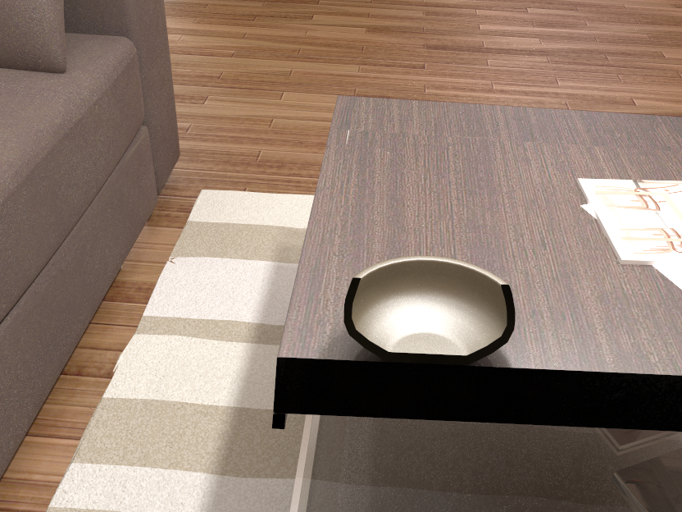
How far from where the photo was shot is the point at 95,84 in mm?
1599

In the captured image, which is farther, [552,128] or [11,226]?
[552,128]

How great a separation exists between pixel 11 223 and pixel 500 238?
83 cm

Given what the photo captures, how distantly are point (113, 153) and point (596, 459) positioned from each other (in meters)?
1.23

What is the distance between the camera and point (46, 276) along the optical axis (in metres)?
1.44

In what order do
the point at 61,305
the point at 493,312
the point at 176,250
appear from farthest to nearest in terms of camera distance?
1. the point at 176,250
2. the point at 61,305
3. the point at 493,312

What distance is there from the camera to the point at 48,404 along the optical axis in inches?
60.8

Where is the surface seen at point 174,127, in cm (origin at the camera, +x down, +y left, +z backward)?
(-39, 50, -220)

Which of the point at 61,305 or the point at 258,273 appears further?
the point at 258,273

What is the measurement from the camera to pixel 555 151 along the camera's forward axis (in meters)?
1.33

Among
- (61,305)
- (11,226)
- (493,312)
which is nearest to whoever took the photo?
(493,312)

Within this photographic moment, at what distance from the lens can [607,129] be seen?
1.42 meters

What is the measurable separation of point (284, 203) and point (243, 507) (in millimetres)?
1064

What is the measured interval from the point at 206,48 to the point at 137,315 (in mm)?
1872

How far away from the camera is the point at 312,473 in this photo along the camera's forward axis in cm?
109

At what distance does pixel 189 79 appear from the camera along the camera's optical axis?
301 centimetres

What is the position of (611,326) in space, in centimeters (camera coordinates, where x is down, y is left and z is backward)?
(9, -35, -93)

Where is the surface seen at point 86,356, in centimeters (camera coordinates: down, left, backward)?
(23, 58, -167)

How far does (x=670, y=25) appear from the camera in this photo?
12.5ft

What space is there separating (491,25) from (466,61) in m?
0.58

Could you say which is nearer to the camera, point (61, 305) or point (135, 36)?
point (61, 305)

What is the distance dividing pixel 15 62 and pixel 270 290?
781mm

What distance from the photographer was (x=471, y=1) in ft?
13.3
